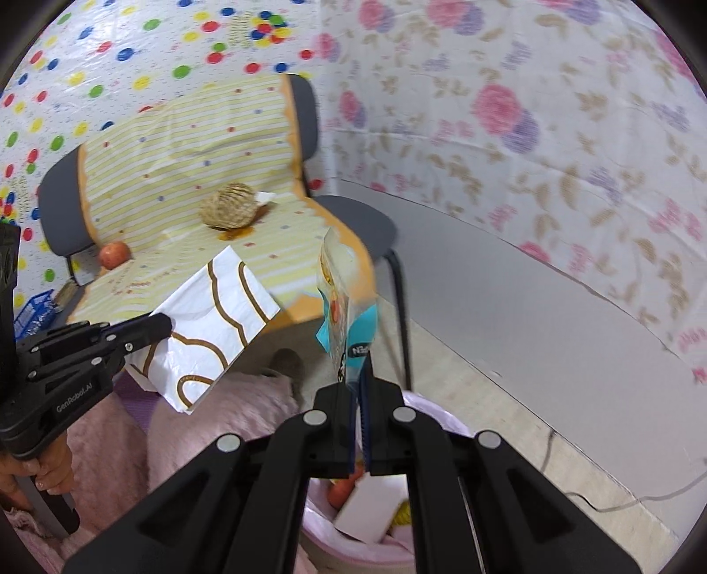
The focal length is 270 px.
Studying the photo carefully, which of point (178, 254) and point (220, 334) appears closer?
point (220, 334)

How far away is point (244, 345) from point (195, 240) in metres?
0.40

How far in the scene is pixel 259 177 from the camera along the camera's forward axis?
0.59 meters

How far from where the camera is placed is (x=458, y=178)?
53.7cm

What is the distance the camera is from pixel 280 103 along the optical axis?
518mm

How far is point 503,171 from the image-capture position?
43.6 cm

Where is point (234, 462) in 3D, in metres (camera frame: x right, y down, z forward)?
(-0.031, 0.043, 0.057)

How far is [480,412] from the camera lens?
0.63 m

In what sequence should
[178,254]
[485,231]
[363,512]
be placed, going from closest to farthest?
[363,512]
[178,254]
[485,231]

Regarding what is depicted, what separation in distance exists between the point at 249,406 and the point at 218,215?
34.0cm

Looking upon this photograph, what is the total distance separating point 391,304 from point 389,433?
933 mm

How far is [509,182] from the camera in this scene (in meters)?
0.44

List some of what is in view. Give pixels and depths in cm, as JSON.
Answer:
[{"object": "pink-lined trash bin", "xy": [398, 526], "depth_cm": 32.4}]

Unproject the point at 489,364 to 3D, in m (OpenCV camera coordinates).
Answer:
(0.388, 0.189, 0.692)

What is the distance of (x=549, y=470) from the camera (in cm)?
45.6

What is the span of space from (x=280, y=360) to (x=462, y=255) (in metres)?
0.57

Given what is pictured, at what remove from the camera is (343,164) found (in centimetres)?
87.4

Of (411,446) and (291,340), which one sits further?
(291,340)
